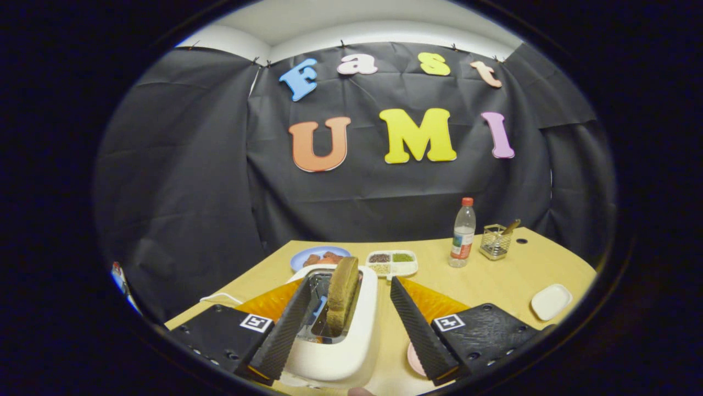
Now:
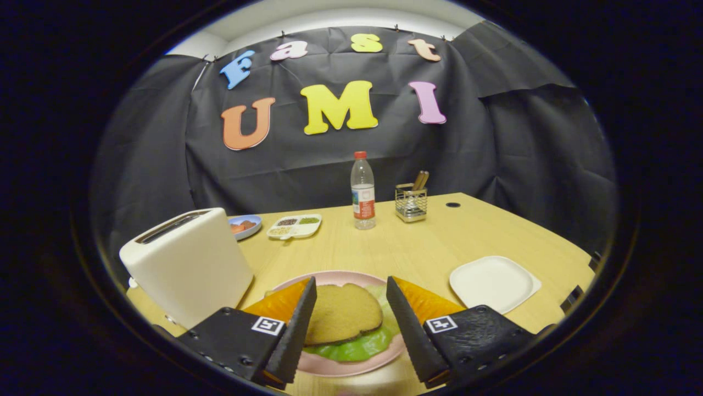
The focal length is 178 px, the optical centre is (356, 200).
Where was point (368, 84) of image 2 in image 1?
[446, 114]
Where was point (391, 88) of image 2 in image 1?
[466, 118]
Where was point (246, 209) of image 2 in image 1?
[318, 236]
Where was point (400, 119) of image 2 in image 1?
[476, 153]
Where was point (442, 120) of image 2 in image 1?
[512, 154]
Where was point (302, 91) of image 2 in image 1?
[381, 114]
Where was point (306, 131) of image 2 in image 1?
[387, 159]
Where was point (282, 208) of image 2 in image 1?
[359, 237]
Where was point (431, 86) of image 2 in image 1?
[501, 117]
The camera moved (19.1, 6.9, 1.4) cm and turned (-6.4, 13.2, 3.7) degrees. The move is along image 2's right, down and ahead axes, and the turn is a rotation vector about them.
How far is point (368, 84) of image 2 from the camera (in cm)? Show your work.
Match in image 1: (446, 114)
Lens distortion: too large to triangulate
Estimated depth: about 73.3 cm
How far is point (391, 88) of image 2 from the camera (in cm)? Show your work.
Match in image 1: (466, 118)
Lens distortion: too large to triangulate
Estimated depth: about 74.4 cm
